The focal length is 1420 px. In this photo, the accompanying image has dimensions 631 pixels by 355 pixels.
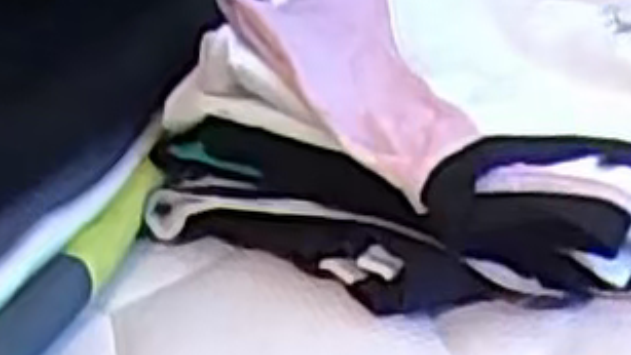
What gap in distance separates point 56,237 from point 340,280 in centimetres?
13.6

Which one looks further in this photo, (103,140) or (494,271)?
(103,140)

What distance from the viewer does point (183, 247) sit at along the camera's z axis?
2.293ft

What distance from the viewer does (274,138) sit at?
2.240 ft

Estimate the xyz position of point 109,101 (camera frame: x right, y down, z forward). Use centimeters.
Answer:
(-10.3, -3.8, 70.6)

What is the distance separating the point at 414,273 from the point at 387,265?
0.041ft

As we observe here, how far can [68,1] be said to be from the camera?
0.682 m

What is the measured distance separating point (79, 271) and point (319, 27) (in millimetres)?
185

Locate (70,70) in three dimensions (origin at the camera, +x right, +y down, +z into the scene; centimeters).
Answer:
(-12.0, -5.2, 69.1)

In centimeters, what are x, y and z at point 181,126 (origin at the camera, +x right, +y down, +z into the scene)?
(-6.7, -2.6, 71.0)

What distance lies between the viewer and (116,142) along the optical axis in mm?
708

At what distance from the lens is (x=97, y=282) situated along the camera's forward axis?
26.60 inches

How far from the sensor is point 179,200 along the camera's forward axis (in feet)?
2.333

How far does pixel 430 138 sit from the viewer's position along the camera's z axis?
2.107 feet

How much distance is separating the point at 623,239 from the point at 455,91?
12.9cm

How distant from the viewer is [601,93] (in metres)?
0.695

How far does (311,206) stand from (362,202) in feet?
0.103

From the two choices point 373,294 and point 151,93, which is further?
point 151,93

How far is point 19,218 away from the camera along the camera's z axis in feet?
2.153

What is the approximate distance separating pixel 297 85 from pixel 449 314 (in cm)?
12.9

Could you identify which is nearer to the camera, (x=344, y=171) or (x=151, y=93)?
(x=344, y=171)
